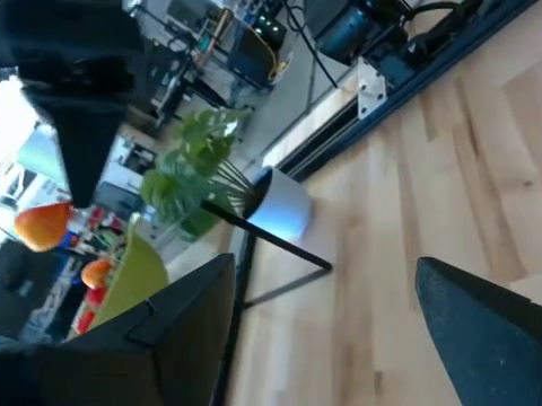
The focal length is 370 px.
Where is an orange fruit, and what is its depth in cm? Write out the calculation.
Pixel: (40, 221)
Edge pixels: (41, 206), (49, 248)
Apparent span = √((49 − 41)² + (248 − 206)²) = 43 px
Real span ≈ 2.8 cm
Depth = focal length × real span / apparent span = 370 × 2.8 / 43 = 24.1 cm
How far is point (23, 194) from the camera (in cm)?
431.1
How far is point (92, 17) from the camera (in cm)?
17.0
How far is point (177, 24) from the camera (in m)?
4.297
